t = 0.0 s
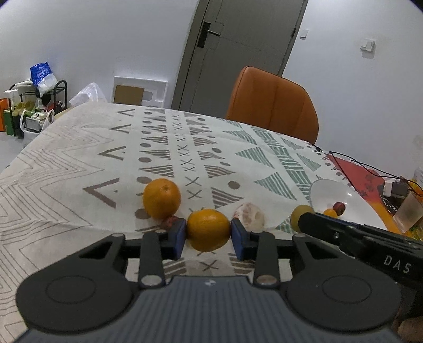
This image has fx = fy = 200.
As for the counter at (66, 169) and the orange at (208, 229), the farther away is the counter.
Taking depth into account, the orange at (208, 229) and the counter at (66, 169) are 20.7 cm apart.
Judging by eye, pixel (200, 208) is 23.1 cm from the camera.
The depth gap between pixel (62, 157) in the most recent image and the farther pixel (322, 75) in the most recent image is 84.4 cm.
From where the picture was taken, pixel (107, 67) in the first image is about 124.7 cm away.
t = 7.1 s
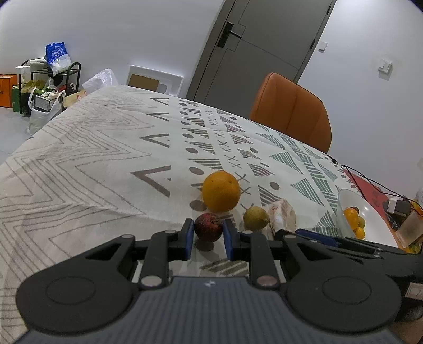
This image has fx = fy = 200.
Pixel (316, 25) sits 115.8 cm from the camera.
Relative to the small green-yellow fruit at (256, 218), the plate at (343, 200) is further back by 9.7 cm.
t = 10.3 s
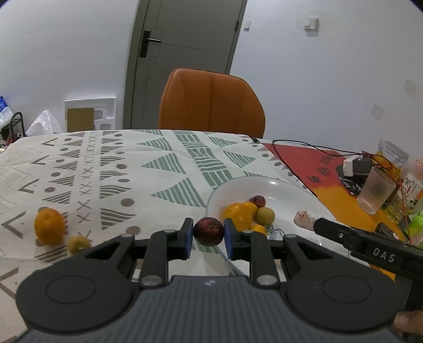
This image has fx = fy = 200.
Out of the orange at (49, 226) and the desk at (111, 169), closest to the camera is the orange.
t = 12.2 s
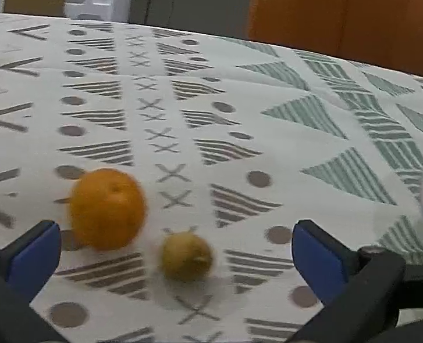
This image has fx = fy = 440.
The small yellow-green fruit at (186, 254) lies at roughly 20.5 cm from the camera.
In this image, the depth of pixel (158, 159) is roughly 27.6 cm.
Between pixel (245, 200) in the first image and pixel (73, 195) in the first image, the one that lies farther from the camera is pixel (245, 200) in the first image.
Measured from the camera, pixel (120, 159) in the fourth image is 27.0 cm away.
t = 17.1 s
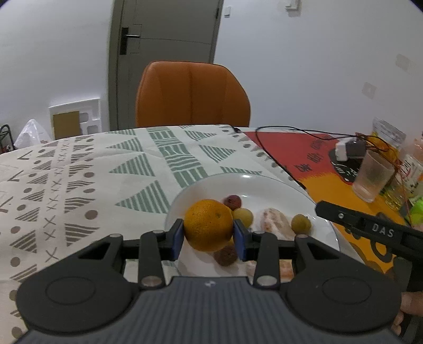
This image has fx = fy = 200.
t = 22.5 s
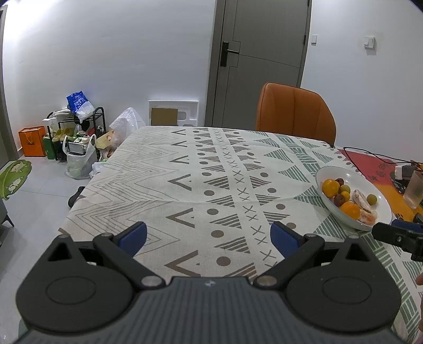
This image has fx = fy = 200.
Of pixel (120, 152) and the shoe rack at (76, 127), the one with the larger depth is the shoe rack at (76, 127).
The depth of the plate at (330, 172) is 39.2 cm.
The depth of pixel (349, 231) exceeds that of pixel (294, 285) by 22.9 cm.
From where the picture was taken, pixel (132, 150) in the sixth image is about 44.4 cm away.
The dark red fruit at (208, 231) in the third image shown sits 12.6 cm from the camera.
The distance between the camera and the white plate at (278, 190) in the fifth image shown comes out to 27.0 cm.
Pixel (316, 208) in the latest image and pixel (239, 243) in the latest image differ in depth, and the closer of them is pixel (239, 243) in the latest image.
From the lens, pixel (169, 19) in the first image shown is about 111.2 cm away.
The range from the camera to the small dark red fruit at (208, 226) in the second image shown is 13.7 cm.
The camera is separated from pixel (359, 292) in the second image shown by 4.2 cm.
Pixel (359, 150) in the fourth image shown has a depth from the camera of 35.5 cm.
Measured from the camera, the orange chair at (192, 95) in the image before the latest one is 71.6 cm away.
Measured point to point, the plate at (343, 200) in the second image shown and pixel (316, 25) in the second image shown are 177.8 cm apart.
